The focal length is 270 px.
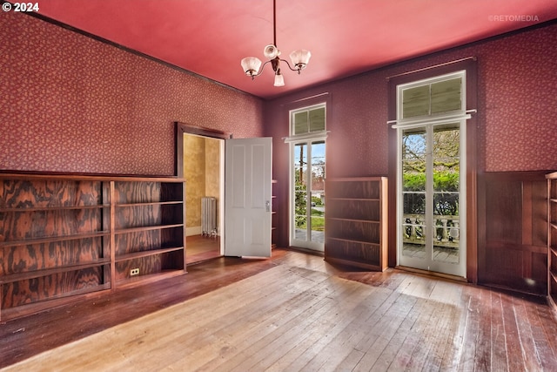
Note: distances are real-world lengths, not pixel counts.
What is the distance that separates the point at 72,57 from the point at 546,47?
589 centimetres

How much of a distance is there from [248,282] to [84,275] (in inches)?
82.6

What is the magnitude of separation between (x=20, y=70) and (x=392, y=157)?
5.08 metres

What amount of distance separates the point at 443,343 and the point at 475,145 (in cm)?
274

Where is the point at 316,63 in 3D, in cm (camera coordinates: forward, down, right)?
(432, -200, 62)

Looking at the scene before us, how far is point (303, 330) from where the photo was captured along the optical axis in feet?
8.32

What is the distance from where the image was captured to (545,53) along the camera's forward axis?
130 inches

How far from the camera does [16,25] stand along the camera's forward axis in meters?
2.93

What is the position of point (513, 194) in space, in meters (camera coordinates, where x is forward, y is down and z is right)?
(3.50, 0.11, 3.11)

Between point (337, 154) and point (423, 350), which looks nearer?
point (423, 350)

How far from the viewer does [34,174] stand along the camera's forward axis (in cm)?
293

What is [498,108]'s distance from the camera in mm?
3590

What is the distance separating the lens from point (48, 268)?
308 centimetres

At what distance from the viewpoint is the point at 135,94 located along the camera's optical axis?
390 cm

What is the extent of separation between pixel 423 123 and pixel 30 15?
17.4 ft

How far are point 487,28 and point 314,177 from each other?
3416 mm

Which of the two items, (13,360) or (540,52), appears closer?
(13,360)

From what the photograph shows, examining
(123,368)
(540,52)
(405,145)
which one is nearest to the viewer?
(123,368)

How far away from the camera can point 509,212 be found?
3541 millimetres

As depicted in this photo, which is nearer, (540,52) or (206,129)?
(540,52)

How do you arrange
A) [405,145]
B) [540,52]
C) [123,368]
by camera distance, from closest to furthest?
[123,368], [540,52], [405,145]

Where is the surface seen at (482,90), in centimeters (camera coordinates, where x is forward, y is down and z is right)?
(370, -134, 285)

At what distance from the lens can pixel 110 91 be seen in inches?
143
